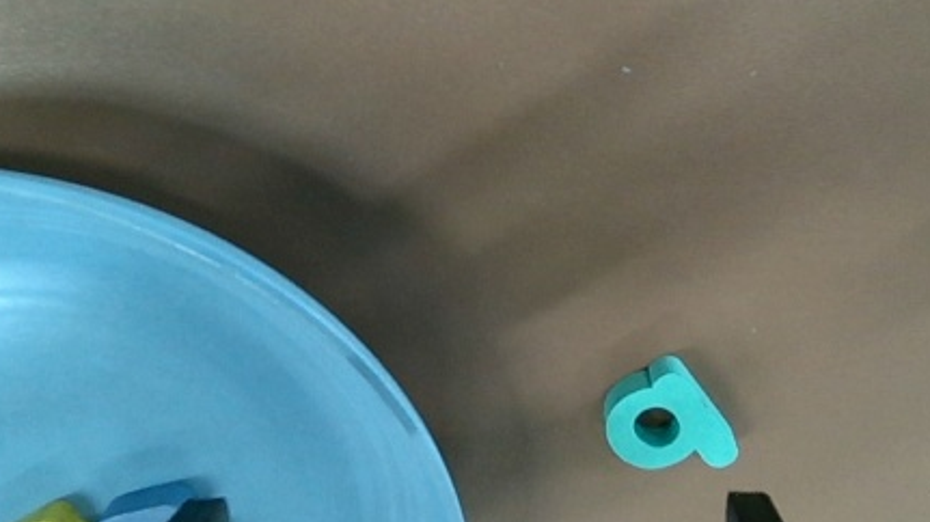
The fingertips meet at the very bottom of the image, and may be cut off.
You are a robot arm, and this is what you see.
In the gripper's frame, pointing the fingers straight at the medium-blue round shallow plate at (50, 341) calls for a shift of 9.7 cm to the left and 2.8 cm up.
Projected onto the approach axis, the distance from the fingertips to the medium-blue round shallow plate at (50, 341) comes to 2.2 cm.
